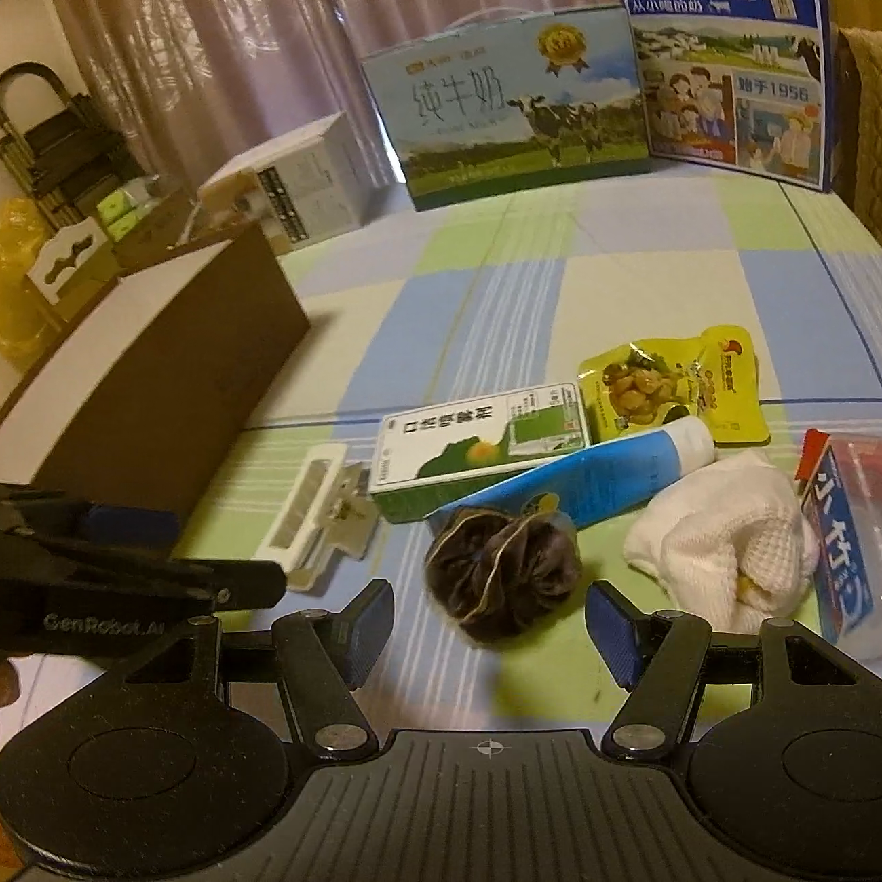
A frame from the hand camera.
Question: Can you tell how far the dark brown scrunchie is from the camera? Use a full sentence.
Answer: The camera sees the dark brown scrunchie at a depth of 190mm.

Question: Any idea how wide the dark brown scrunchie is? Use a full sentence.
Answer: To grasp the dark brown scrunchie, the gripper must open about 64mm.

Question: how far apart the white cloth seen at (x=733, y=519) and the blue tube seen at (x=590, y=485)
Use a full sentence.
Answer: A straight line from the white cloth seen at (x=733, y=519) to the blue tube seen at (x=590, y=485) would be 78mm long.

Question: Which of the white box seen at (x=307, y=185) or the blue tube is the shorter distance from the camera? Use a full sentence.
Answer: Of the two, the white box seen at (x=307, y=185) and the blue tube, the one nearest the camera is the blue tube.

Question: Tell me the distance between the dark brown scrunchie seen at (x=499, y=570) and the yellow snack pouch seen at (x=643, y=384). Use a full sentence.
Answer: A straight line from the dark brown scrunchie seen at (x=499, y=570) to the yellow snack pouch seen at (x=643, y=384) would be 142mm long.

